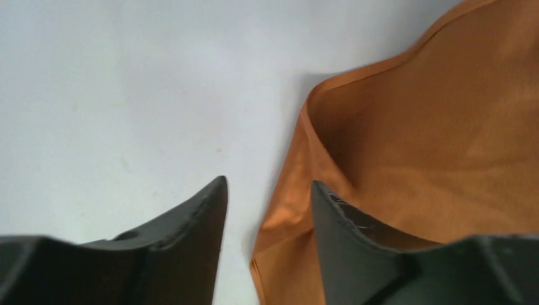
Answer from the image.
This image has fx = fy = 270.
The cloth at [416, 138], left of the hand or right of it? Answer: That's right.
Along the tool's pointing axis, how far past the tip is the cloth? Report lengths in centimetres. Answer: 5.9 cm in the pointing direction.
